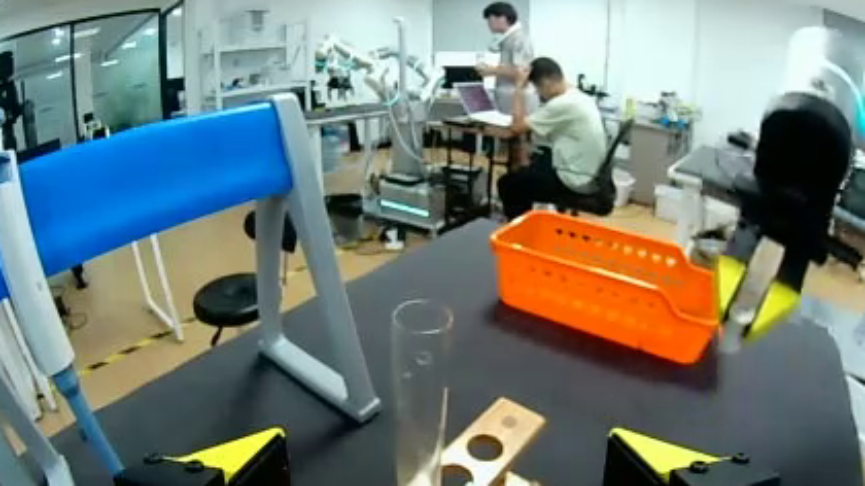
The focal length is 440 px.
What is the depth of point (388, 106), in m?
2.781
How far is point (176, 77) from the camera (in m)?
4.410
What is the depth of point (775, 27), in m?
3.150
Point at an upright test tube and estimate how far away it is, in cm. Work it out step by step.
Location: (419, 402)
Opposite edges: (394, 414), (445, 414)
Span in the image = 445 - 394 = 51 px
True span ≈ 1.9 cm
Distance = focal length × true span / span in the image = 440 × 1.9 / 51 = 16.4 cm
